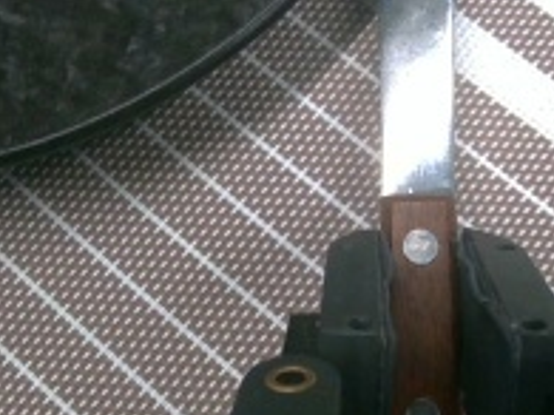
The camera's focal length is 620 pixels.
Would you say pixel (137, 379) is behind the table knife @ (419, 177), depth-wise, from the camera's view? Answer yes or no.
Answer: yes
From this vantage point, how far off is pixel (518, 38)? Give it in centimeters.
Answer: 12.8 cm
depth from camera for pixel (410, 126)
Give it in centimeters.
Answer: 10.0 cm
